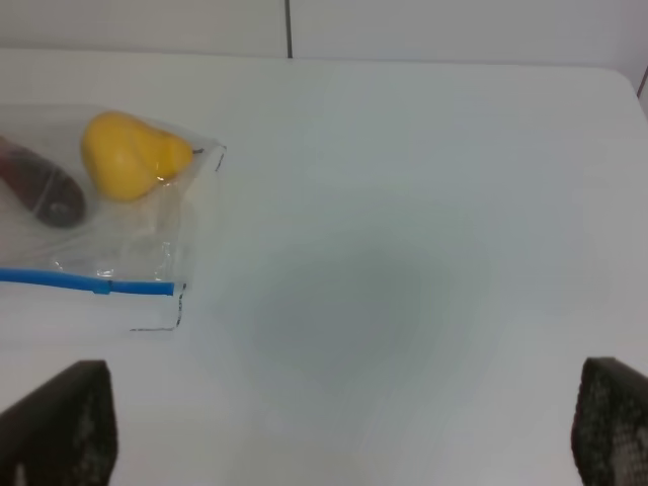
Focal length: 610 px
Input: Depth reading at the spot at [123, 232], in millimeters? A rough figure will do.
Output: 530mm
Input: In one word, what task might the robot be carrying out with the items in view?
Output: Bagging
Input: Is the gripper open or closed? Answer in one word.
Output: Open
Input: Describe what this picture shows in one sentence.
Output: A clear plastic bag with a blue strip along its edge lies on a pale, smooth surface, with a yellow pear-shaped object and a dark elongated object at it, while two dark gripper fingers show at the bottom corners.
